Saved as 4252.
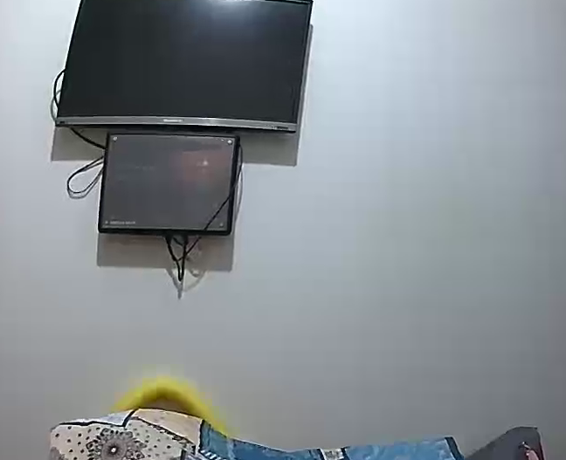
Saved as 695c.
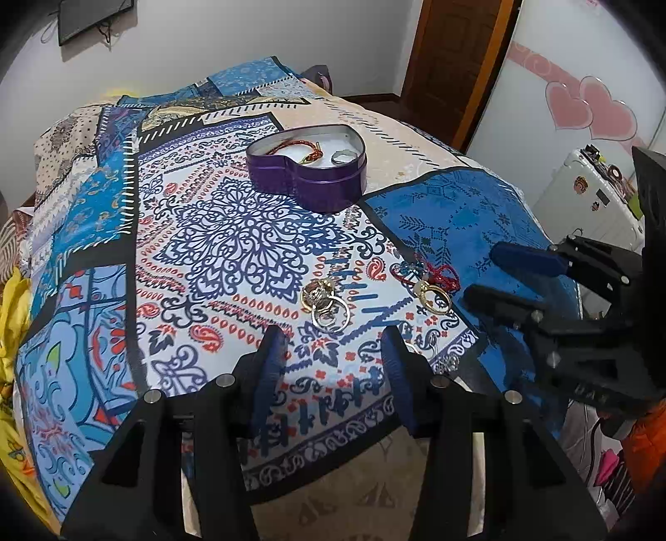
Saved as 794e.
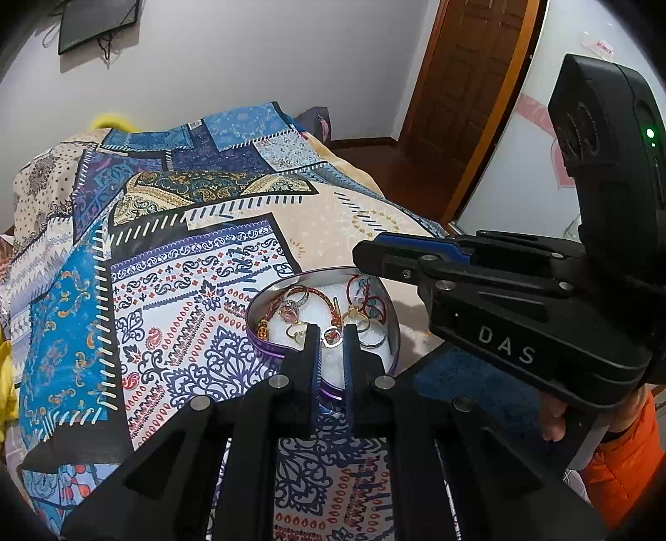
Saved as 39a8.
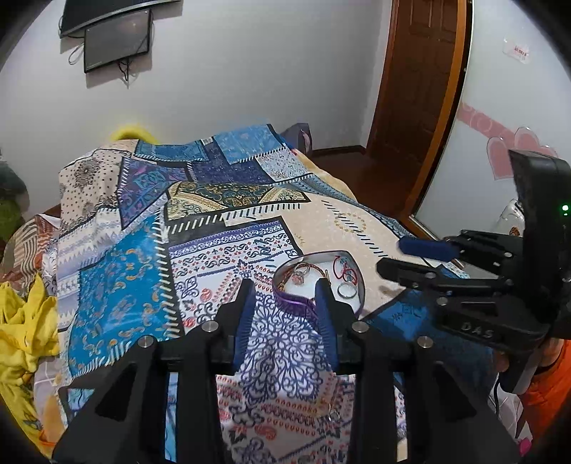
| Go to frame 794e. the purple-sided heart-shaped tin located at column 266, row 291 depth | 0.17 m |
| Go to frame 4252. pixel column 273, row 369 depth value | 1.59 m |
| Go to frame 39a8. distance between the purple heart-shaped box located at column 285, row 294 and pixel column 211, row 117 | 1.35 m |
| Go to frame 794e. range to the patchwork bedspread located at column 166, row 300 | 0.17 m |
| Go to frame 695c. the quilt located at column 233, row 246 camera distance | 0.16 m |
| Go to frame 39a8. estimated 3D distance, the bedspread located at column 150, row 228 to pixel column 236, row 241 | 0.13 m |
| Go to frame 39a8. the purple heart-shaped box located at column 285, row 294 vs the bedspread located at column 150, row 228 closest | the purple heart-shaped box |
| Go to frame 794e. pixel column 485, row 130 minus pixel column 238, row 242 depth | 0.60 m |
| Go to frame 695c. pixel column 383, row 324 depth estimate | 0.13 m |
